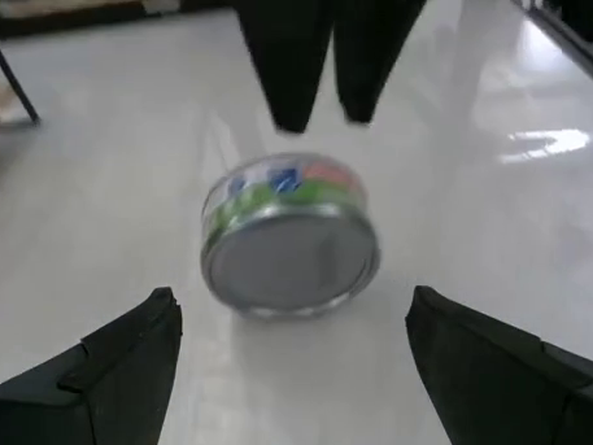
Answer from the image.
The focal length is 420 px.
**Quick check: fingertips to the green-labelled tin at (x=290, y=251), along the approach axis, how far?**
Only counting the approach direction, the green-labelled tin at (x=290, y=251) is forward of the fingertip plane by 0.077 m.

